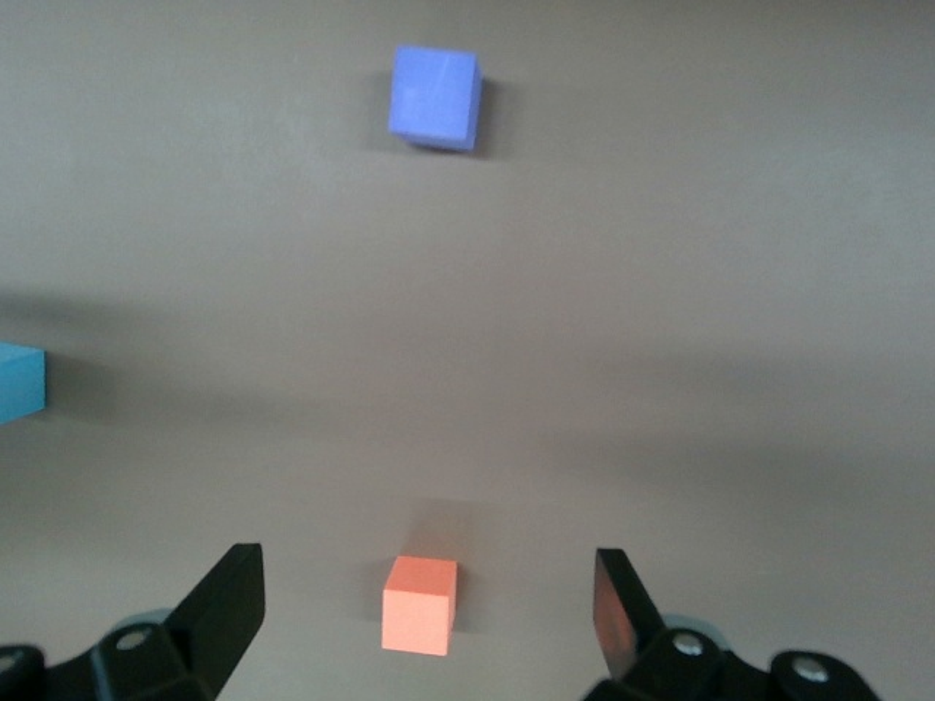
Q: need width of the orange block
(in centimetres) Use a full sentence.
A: The width across the orange block works out to 6.9 cm.
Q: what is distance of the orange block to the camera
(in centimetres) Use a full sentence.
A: The orange block is at a depth of 51.1 cm.
